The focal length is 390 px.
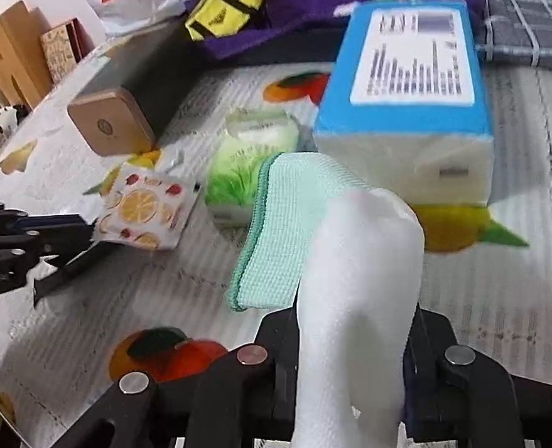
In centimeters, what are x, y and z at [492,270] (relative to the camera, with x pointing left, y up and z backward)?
(-10.4, -2.5, -16.8)

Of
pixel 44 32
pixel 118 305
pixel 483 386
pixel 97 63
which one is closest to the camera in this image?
pixel 483 386

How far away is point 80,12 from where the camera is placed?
0.787 meters

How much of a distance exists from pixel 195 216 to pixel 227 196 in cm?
4.1

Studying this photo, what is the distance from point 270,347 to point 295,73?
29.0cm

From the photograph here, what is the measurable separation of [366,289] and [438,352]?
23 millimetres

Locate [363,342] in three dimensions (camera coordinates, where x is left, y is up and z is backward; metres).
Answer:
(-0.018, -0.025, -0.079)

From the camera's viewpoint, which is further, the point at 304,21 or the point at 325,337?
the point at 304,21

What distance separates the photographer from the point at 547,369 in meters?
0.130

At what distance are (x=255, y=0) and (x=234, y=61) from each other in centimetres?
8.1

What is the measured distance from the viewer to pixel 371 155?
18.4cm

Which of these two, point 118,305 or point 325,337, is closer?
point 325,337

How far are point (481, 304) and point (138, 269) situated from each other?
0.661ft

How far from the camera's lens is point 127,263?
248 millimetres

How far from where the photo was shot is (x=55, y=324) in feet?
0.776

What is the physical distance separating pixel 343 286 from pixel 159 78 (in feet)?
0.972

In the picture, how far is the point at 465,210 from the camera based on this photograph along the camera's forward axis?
193 millimetres

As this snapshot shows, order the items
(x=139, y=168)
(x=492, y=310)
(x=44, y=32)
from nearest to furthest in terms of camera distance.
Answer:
(x=492, y=310), (x=139, y=168), (x=44, y=32)

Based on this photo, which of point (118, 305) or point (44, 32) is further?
point (44, 32)

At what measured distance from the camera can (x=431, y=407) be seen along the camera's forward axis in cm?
6.8

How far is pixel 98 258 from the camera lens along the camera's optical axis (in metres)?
0.258

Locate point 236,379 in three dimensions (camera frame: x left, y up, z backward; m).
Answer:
(0.009, -0.032, -0.076)

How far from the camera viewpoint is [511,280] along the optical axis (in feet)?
0.529
